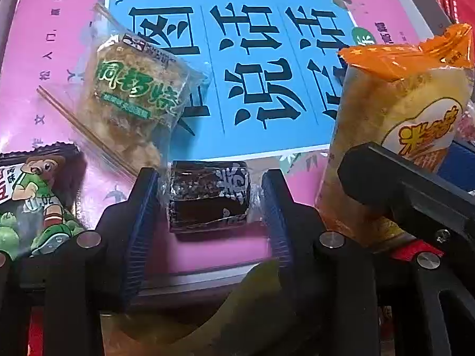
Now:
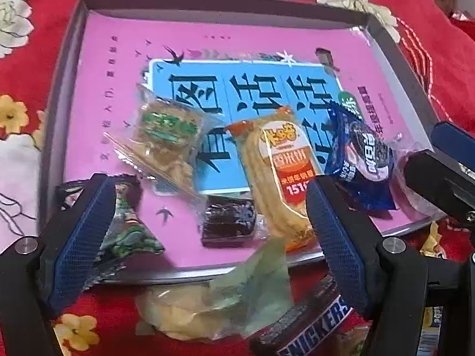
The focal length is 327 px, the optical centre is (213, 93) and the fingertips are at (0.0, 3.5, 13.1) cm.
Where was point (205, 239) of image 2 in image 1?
[175, 228]
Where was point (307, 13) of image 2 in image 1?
out of view
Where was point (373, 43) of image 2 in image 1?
out of view
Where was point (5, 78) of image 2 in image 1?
out of view
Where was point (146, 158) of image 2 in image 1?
[95, 119]
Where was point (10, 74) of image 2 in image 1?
out of view
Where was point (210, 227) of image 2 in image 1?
[180, 207]
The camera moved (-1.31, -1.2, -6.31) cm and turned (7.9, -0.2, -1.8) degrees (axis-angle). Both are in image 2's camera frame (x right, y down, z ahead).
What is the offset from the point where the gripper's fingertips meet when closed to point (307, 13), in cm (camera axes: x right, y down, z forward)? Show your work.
Same point in image 1: out of view, so can't triangulate
Depth by eye: about 31.3 cm
Right of the camera: about 9.4 cm
Down from the camera: about -8.1 cm
From the fingertips = (right, down, depth) - fingertips = (9.4, -8.1, 31.3) - (0.0, 3.5, 13.1) = (9.4, -11.6, 18.2) cm
Would the fingertips close on that exact spot? no
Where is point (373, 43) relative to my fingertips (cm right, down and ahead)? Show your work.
Same point in image 1: out of view, so can't triangulate
Depth by eye: about 31.6 cm
Right of the camera: about 17.0 cm
Down from the camera: about -5.4 cm
From the fingertips = (right, down, depth) - fingertips = (17.0, -5.4, 31.6) - (0.0, 3.5, 13.1) = (17.0, -8.9, 18.5) cm
Would the fingertips close on that exact spot? no
